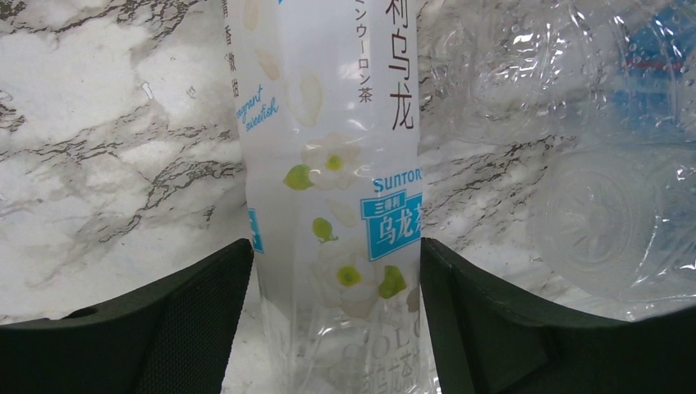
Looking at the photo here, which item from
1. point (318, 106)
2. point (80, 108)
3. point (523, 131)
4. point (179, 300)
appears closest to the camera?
point (179, 300)

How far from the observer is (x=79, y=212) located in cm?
15.2

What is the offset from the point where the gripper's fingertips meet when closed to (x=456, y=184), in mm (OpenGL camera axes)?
(60, 27, -29)

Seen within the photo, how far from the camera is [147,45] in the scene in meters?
0.142

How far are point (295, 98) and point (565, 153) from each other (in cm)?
15.1

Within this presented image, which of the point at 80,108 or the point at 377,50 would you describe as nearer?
the point at 377,50

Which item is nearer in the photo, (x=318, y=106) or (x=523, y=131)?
(x=318, y=106)

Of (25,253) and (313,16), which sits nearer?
(313,16)

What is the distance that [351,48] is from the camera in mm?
102

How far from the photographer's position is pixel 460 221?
0.599ft

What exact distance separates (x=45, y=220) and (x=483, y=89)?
0.669ft

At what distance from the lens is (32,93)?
0.140 meters

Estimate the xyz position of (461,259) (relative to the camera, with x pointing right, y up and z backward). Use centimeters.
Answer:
(3.6, -1.9, -11.7)

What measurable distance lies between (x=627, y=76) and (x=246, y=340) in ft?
0.771

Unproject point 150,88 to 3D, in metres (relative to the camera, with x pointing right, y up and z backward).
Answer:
(-0.083, 0.047, -0.146)

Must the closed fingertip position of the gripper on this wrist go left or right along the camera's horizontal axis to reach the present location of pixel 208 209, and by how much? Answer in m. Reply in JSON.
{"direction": "left", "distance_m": 0.057}

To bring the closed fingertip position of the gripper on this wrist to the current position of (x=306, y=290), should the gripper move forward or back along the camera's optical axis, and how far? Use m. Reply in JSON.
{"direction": "back", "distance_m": 0.034}

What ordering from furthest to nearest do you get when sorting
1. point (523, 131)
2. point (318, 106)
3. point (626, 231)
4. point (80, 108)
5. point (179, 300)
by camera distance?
point (626, 231), point (523, 131), point (80, 108), point (318, 106), point (179, 300)

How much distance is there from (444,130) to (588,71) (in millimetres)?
80

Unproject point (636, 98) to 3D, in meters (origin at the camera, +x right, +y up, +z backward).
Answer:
(0.148, 0.054, -0.183)

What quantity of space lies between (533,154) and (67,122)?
21.3 centimetres

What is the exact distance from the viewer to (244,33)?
107 millimetres

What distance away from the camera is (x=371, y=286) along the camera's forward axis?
117mm

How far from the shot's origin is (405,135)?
11.6 cm

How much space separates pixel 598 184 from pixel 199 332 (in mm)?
205

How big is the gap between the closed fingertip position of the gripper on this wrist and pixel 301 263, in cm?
3.7

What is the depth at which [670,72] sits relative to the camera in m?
0.183
